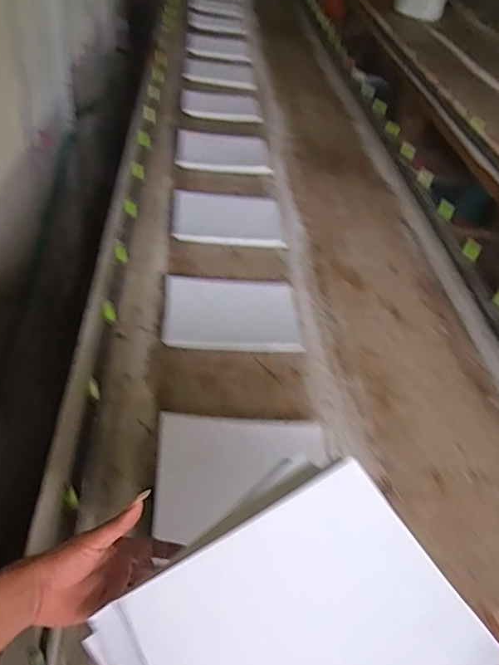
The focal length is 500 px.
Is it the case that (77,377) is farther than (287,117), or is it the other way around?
(287,117)

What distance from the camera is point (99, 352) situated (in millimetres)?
904

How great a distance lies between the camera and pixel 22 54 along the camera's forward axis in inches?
50.61

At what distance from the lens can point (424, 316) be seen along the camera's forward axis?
1.124 metres

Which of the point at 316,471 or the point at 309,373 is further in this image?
the point at 309,373

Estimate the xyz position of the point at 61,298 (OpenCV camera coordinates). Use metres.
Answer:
(-0.582, -0.106, 1.547)

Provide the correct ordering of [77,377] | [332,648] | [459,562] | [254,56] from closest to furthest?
1. [332,648]
2. [459,562]
3. [77,377]
4. [254,56]

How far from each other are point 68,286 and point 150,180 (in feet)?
1.609

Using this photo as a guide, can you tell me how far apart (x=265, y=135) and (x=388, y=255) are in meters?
0.586

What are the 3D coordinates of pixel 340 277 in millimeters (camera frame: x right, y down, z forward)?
(211, -128, 1169)

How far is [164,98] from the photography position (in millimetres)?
1601

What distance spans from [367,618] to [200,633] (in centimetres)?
15.4

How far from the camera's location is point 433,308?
114.8 centimetres

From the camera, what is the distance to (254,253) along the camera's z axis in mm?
1183

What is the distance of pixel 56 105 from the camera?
4.941 ft

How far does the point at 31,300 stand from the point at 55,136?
1.684 ft

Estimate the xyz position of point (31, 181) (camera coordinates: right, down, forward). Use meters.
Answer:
(-0.615, -0.428, 1.408)

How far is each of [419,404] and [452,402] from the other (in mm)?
67

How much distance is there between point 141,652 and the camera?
1.500ft

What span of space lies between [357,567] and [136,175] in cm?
108.9

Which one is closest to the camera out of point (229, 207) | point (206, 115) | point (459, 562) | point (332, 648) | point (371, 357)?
point (332, 648)

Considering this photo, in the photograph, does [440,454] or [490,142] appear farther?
[490,142]

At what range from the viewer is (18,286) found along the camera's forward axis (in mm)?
1375
